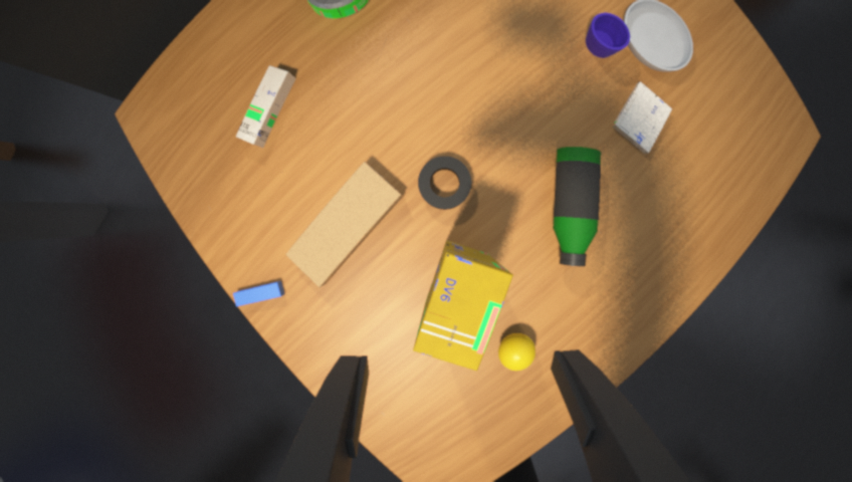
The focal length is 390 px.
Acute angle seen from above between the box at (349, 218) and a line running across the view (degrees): 48
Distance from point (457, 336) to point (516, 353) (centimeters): 16
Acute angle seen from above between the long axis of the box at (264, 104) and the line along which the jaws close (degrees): 65
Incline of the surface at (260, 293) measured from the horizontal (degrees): 1
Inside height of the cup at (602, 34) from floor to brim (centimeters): 3
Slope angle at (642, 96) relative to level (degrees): 0
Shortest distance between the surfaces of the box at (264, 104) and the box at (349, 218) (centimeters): 12
